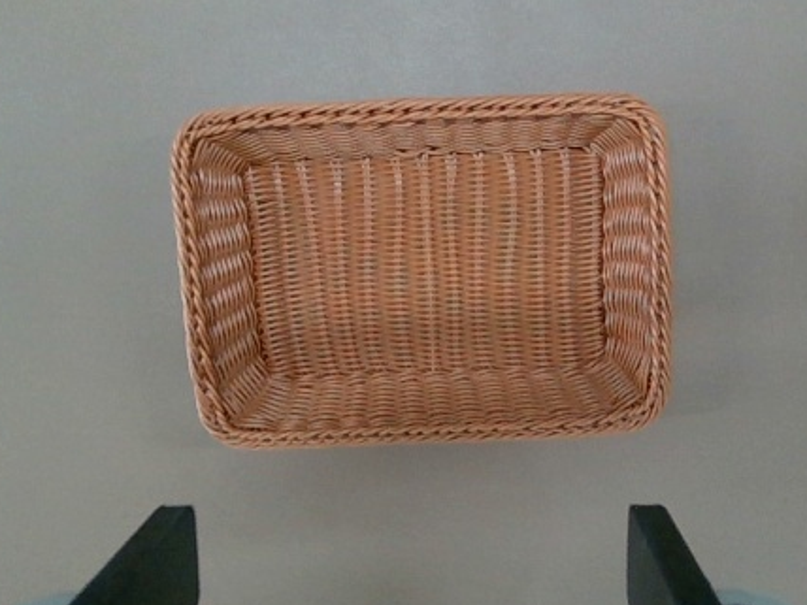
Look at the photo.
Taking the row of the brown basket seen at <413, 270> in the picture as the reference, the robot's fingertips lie below it.
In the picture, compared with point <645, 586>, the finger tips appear higher.
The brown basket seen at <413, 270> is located 41 centimetres from the end effector's fingertips.
